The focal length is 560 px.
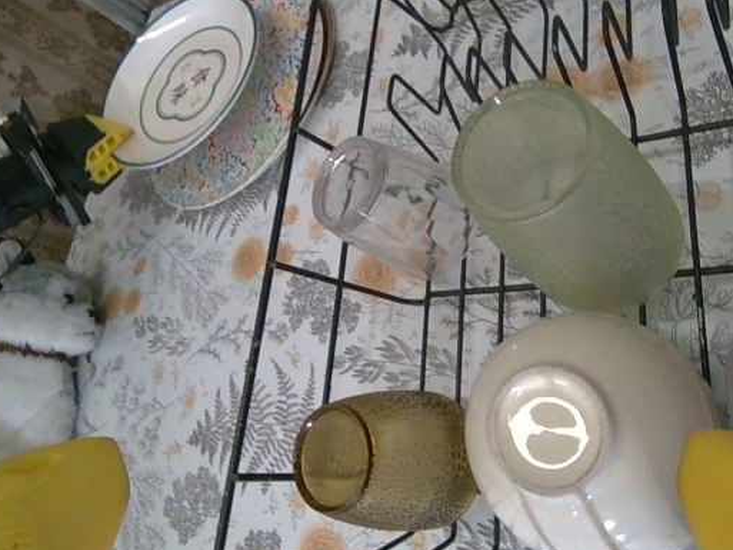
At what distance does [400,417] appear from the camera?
267mm

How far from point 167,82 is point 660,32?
46.9cm

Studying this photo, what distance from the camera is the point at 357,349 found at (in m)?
0.40

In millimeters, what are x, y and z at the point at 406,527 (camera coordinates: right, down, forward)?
(20, 123, 276)

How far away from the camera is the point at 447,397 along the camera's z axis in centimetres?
31.5

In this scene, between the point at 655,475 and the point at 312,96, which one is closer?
the point at 655,475

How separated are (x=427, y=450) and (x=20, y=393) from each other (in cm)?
46.4

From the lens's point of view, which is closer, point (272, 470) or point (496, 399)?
point (496, 399)

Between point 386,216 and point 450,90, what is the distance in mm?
168

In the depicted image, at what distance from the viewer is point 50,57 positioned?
0.78 metres

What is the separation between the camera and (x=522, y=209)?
19.7 centimetres

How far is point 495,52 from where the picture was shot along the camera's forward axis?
1.313ft

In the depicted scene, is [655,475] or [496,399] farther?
[496,399]

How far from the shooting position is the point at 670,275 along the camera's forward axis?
257mm

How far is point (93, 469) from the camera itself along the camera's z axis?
0.09m

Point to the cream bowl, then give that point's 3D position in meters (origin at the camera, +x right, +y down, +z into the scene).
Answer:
[577, 442], at (0.081, 0.064, 0.211)

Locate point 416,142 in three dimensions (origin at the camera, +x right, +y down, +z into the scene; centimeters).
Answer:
(3.8, -10.2, 42.1)

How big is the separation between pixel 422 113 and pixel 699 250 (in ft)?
0.74
